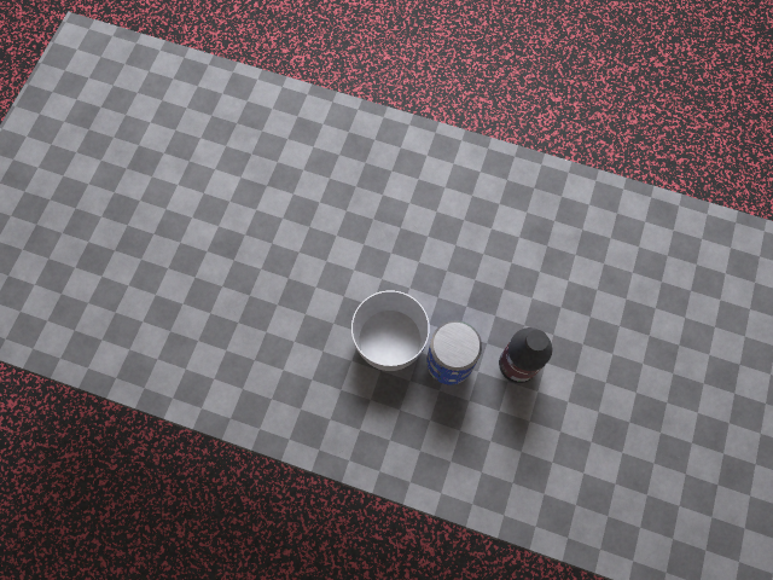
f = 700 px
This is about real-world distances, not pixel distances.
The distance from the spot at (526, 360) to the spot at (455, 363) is 9.9 centimeters.
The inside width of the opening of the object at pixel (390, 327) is 11.3 centimeters.
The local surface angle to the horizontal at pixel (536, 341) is 1 deg.
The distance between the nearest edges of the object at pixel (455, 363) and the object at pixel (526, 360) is 4.0 centimeters.
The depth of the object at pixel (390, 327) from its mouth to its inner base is 7.1 centimeters.
